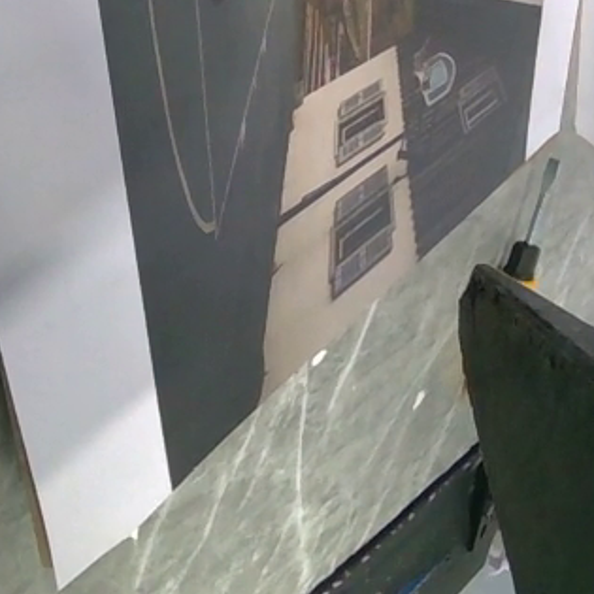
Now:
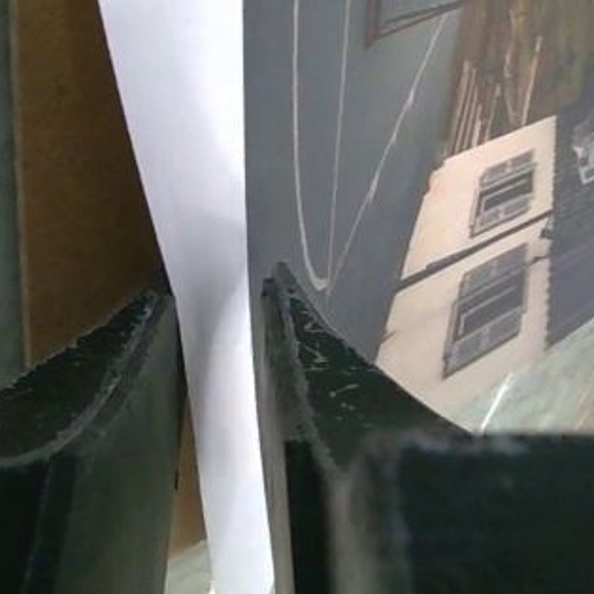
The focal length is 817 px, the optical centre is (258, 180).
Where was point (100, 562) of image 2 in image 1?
on the gripper
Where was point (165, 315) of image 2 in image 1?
on the gripper
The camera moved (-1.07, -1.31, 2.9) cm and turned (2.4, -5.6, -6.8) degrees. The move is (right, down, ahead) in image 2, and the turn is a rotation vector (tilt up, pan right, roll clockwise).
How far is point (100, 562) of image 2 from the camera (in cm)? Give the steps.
In image 1: it moves with the camera, so can't triangulate
Depth by eye ≈ 6.5 cm
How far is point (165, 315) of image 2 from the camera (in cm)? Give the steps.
In image 1: it moves with the camera, so can't triangulate
Depth by eye ≈ 11.3 cm
